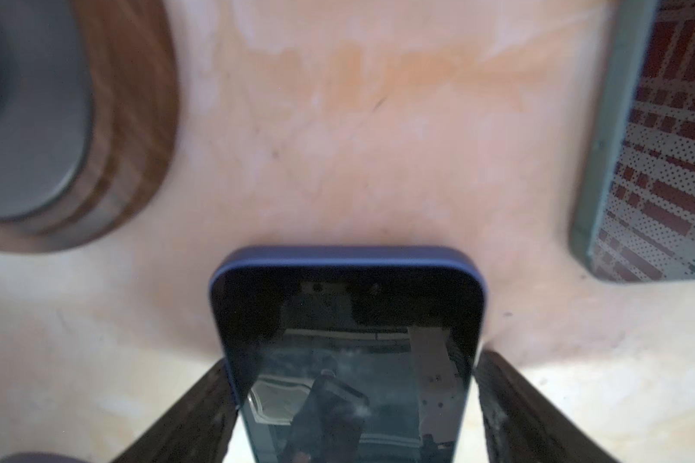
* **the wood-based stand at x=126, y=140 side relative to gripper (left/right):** left
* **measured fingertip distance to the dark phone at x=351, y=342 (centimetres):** 2
